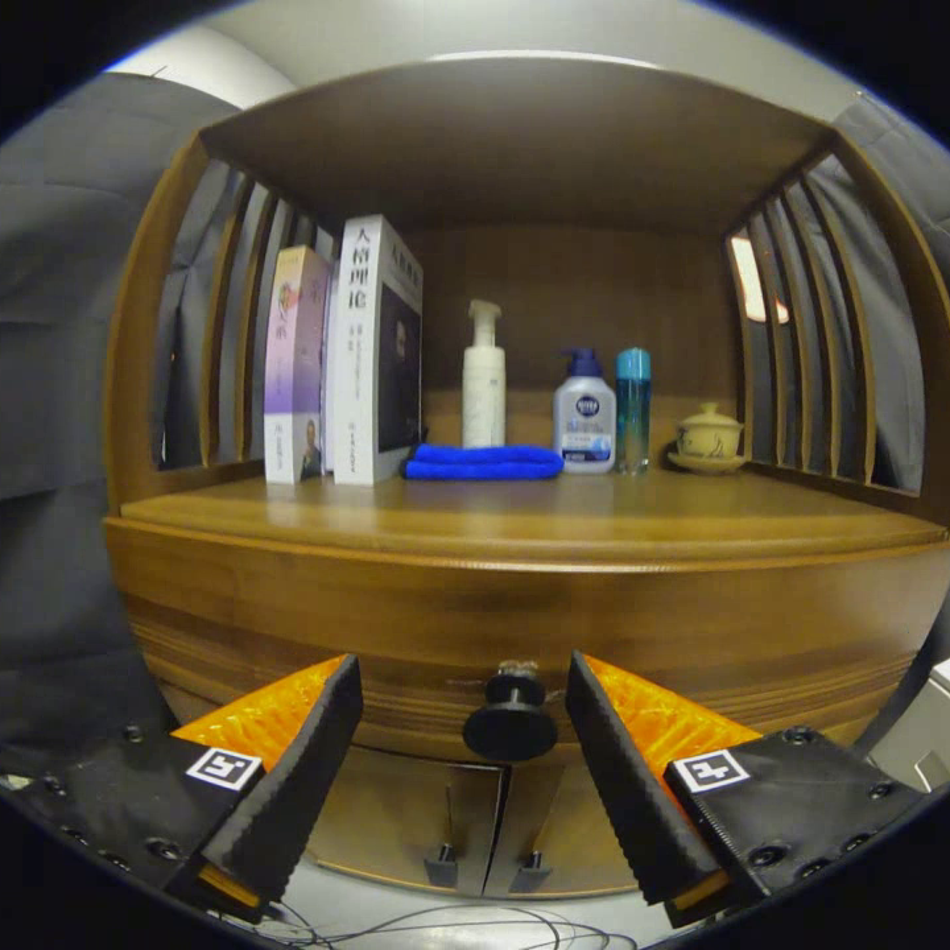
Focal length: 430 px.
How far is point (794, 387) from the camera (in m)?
0.334
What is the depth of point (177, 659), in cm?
20.6
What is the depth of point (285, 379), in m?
0.318
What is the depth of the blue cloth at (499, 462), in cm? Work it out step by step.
Real size ≈ 13.0 cm
Opposite edges: (408, 462), (562, 462)
Size in pixels = 562 − 408 = 154 px
Distance from the camera = focal length × real size / size in pixels = 430 × 13.0 / 154 = 36.3 cm
